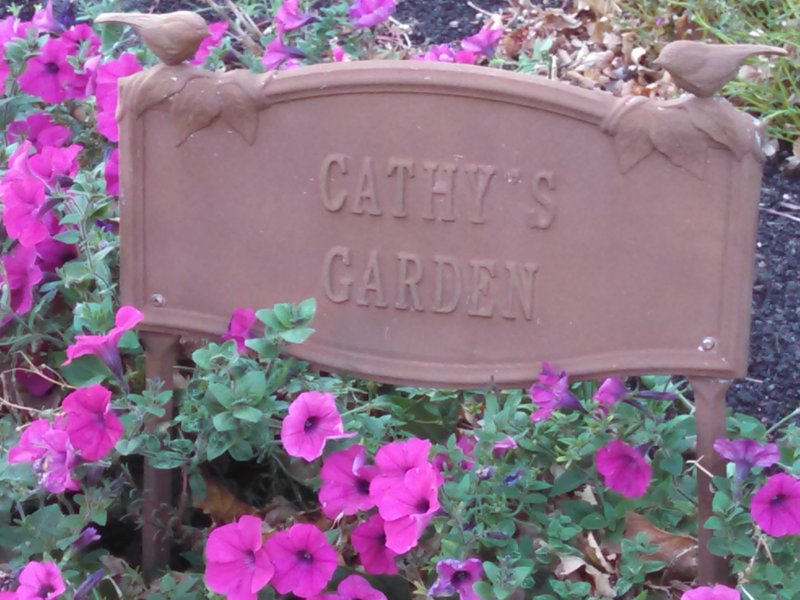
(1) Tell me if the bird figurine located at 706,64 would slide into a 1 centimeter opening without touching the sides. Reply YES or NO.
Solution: NO
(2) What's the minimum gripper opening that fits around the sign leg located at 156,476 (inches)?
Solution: 0.7 inches
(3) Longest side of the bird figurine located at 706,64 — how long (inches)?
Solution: I'd put the bird figurine located at 706,64 at 3.1 inches.
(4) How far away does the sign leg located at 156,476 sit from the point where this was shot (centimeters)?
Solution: That's 96.7 centimeters.
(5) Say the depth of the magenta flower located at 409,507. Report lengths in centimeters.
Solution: Looks like 84.2 centimeters.
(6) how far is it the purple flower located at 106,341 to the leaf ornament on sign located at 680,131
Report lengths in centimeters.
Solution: Looks like 37.5 centimeters.
